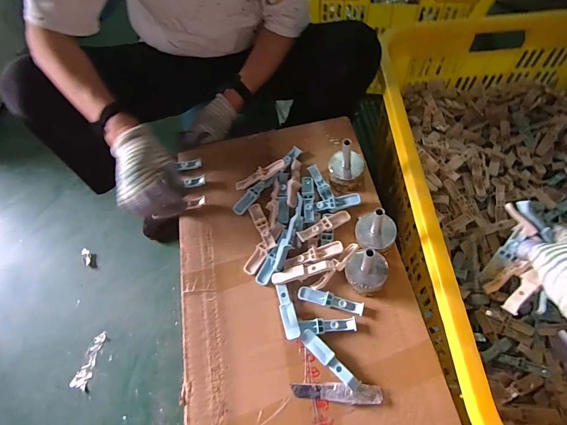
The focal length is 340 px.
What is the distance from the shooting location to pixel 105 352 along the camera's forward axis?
30.87 inches

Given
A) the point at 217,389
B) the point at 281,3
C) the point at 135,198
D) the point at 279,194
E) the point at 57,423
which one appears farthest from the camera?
the point at 57,423

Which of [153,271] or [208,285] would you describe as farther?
[153,271]

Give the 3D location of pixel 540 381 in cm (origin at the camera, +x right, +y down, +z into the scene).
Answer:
(45.4, 29.9, 58.8)

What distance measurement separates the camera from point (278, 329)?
1.629 feet

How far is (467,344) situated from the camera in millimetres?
414

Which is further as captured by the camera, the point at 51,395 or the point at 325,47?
the point at 51,395

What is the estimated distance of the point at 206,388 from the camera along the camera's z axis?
469mm

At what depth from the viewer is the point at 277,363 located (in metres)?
0.478

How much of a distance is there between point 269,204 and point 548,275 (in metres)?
0.400

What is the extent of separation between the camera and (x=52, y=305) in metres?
0.844

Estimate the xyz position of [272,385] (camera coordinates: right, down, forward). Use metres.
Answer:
(-0.014, 0.238, 0.466)

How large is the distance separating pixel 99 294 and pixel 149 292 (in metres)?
0.120

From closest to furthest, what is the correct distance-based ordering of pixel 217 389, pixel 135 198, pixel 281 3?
pixel 217 389, pixel 135 198, pixel 281 3

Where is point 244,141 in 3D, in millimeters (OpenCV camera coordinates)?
(-74, -138, 659)

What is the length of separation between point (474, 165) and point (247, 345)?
1.954ft

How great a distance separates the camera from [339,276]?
20.45 inches

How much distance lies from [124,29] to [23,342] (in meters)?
0.766

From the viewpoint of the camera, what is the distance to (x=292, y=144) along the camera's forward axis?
0.644m

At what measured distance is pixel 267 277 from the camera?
53.1cm

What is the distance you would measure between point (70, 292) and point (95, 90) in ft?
1.794

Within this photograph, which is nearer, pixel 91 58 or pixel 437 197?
pixel 91 58

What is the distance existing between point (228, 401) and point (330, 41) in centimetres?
66.0
